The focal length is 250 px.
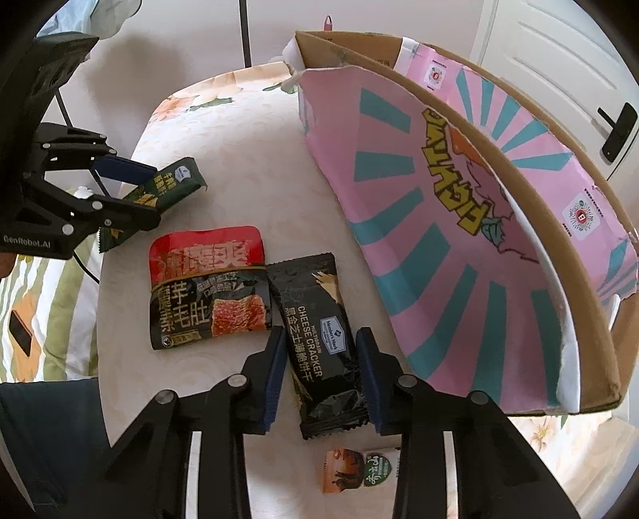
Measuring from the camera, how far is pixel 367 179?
12.6cm

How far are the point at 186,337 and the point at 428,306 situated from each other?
123 mm

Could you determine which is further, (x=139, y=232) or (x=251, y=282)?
(x=139, y=232)

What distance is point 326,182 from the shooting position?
0.178 m

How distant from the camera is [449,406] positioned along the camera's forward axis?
0.063 m

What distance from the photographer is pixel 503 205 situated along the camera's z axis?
5.0 cm

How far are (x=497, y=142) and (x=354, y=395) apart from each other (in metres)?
0.244

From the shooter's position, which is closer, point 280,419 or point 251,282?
point 280,419

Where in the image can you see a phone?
(20, 333)

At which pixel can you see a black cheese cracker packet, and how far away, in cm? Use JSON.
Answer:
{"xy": [315, 303], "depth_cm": 12.3}

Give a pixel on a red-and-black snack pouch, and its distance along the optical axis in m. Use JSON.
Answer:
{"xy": [208, 288], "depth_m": 0.122}

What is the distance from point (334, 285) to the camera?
12.8 centimetres

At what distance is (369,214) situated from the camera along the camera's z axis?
0.459 ft

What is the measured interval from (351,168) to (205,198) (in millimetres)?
113

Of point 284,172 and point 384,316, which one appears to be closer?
point 384,316

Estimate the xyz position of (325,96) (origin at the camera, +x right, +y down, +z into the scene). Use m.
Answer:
(0.003, -0.106, 0.119)

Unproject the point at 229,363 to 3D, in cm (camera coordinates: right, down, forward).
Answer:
(-4.8, 4.8, 11.7)

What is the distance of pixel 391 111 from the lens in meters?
0.080

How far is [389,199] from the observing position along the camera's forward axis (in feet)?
0.365

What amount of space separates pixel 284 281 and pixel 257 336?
0.033m
